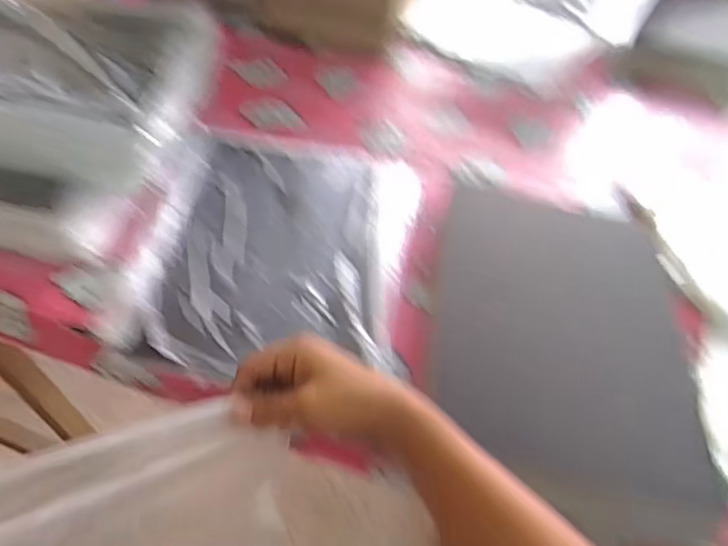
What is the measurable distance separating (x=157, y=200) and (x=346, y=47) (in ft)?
1.866

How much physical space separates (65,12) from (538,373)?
0.768 m

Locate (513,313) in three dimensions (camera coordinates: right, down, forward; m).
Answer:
(0.198, 0.054, 0.816)

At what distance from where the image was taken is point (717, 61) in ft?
4.017

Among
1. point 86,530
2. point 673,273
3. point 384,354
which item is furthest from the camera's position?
point 673,273

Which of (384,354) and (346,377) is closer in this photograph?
(346,377)

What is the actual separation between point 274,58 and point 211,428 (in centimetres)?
80.0

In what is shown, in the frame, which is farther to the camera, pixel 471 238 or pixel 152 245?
pixel 471 238

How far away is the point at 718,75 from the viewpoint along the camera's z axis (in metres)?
1.204

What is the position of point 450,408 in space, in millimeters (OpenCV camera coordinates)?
(126, 202, 891)

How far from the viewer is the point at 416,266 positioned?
721 mm

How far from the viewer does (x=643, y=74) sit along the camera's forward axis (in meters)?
1.366

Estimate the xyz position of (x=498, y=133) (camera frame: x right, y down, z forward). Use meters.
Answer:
(0.215, -0.230, 0.982)

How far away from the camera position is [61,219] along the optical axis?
2.004 ft

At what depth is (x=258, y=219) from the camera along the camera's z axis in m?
0.712

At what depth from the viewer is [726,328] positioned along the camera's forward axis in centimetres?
71.7

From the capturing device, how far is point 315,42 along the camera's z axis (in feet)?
3.511

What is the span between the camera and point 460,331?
2.885ft

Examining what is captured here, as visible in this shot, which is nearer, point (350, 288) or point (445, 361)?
point (350, 288)

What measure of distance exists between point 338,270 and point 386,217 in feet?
0.358

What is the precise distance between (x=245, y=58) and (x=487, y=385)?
66.9 centimetres

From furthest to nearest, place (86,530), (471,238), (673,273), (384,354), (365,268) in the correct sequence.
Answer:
(471,238)
(673,273)
(365,268)
(384,354)
(86,530)

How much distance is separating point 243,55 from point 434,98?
1.118 feet
